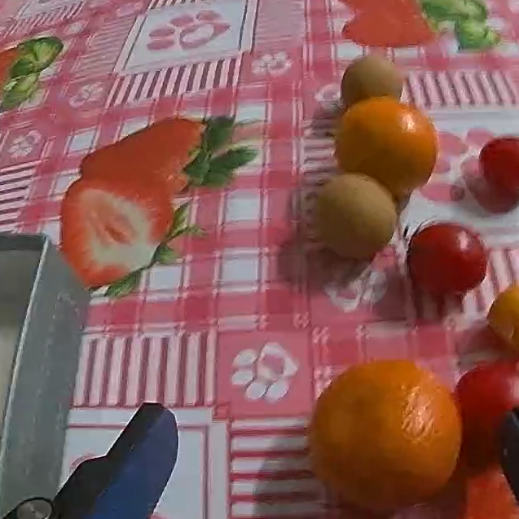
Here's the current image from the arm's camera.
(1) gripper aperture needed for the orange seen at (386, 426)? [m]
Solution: 0.036 m
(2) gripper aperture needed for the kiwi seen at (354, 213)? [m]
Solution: 0.027 m
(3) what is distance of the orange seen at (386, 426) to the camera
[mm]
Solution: 108 mm
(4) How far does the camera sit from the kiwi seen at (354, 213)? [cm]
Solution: 15.3 cm
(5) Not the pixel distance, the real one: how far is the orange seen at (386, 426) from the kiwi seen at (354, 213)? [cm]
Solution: 6.9 cm
